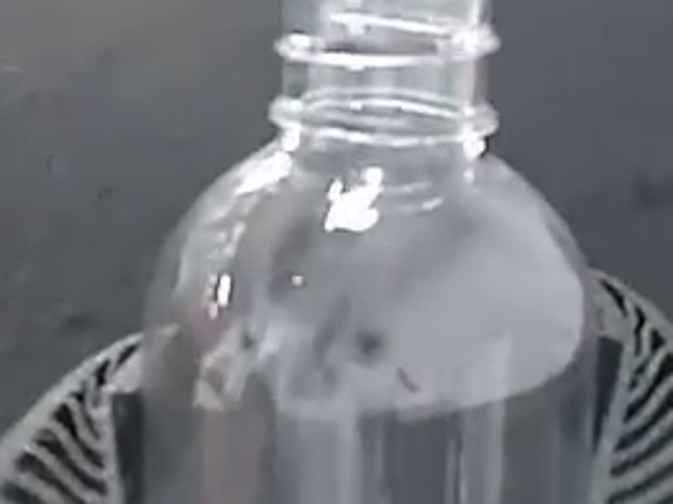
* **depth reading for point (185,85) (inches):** 15.4
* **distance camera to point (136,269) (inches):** 12.5
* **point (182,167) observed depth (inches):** 13.9
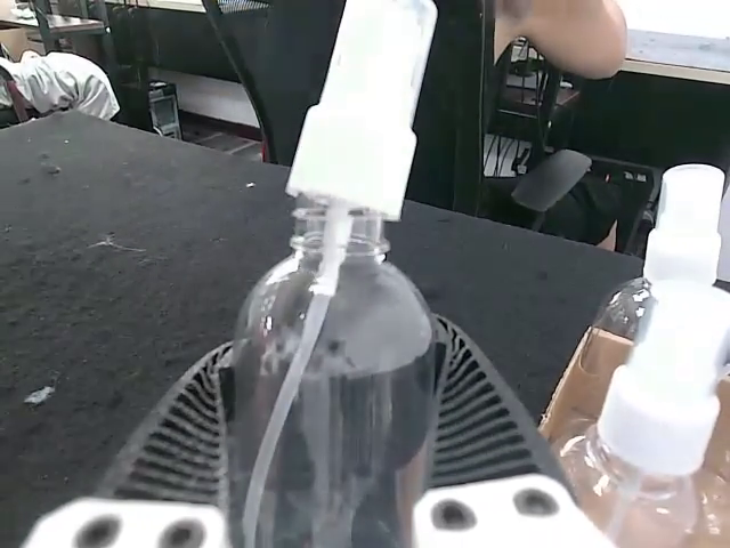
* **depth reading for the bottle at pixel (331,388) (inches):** 4.0
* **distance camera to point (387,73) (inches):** 4.1
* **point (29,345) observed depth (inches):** 11.4
